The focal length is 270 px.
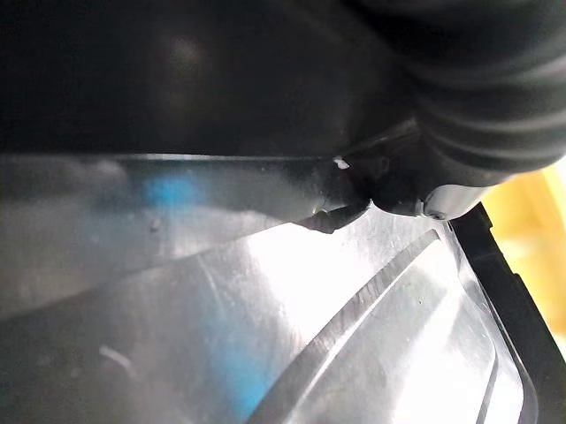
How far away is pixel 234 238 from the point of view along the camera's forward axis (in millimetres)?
62

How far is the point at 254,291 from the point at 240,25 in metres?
0.050

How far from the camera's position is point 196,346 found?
4.9 cm

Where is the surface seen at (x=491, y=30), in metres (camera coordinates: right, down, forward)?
(0.022, -0.021, 0.030)

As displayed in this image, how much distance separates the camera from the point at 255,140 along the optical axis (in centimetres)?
6.0

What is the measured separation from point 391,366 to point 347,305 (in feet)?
0.084

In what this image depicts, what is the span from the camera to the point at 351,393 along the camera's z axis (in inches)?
2.86

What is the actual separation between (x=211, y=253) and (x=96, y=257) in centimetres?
2.0

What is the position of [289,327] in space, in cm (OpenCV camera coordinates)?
(0.0, 2.7, 6.6)

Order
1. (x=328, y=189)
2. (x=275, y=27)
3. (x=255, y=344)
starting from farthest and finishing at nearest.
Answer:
(x=328, y=189), (x=255, y=344), (x=275, y=27)

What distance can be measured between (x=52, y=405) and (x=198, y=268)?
0.028 meters

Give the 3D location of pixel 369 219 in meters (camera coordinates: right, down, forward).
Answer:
(0.030, 0.000, 0.101)

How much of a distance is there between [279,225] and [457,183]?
0.042 metres

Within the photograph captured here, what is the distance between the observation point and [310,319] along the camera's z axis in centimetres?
7.2

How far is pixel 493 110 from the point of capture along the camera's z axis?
0.122 ft

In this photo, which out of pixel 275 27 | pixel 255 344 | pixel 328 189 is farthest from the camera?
pixel 328 189

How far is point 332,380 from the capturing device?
70 millimetres

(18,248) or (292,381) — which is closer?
(18,248)

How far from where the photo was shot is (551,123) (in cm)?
3.8

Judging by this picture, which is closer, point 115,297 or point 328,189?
point 115,297

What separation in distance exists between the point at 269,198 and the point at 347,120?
2.7 centimetres

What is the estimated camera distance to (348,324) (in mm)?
81
